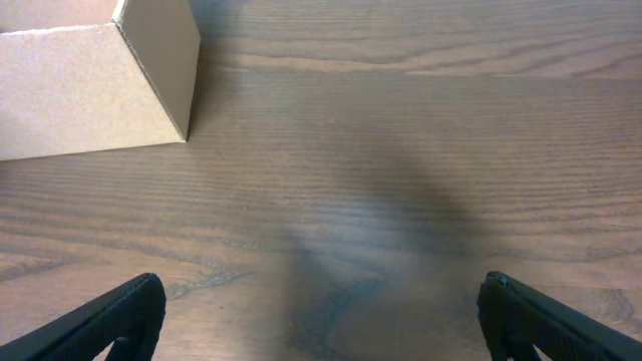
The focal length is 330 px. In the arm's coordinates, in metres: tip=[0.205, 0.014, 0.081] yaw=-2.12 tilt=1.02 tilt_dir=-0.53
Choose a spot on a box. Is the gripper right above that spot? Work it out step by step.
Box: at (98, 55)
Where the gripper would land: (323, 343)
Gap right in the image ≈ -0.123 m
Gap up in the image ≈ 0.134 m
Image right, in the arm's axes = (cos(yaw), sin(yaw)) = (cos(-2.12), sin(-2.12)) = (-0.522, -0.853)
Image up, in the arm's axes = (-sin(yaw), cos(yaw)) = (0.853, -0.522)
Move = gap right * image right + gap up * image up = -0.123 * (-0.522, -0.853) + 0.134 * (0.853, -0.522) = (0.179, 0.035) m
New position = tip + move = (0.205, 0.014) + (0.179, 0.035) = (0.384, 0.049) m
Distance to move = sqrt(0.179^2 + 0.035^2) = 0.182 m
Lined up (within 0.02 m)? 0.182 >= 0.02, so no
